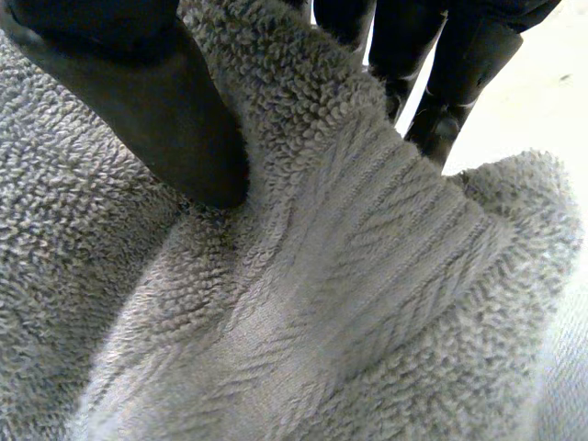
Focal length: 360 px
| the spot at pixel x=511, y=69 z distance from camera (millimetres) | 600 |
| the spot at pixel x=528, y=115 z distance from camera (millimetres) | 581 |
| the spot at pixel x=550, y=74 z distance from camera (millimetres) | 547 |
| the spot at pixel x=483, y=96 z distance from camera (millimetres) | 647 |
| the spot at pixel x=526, y=62 z distance from camera (millimetres) | 577 |
| the spot at pixel x=563, y=45 z distance from camera (millimetres) | 529 |
| Euclidean the spot at pixel x=528, y=115–the spot at pixel x=526, y=62 (millimetres) | 84 |
| measured depth of the spot at pixel x=552, y=141 (millimetres) | 553 |
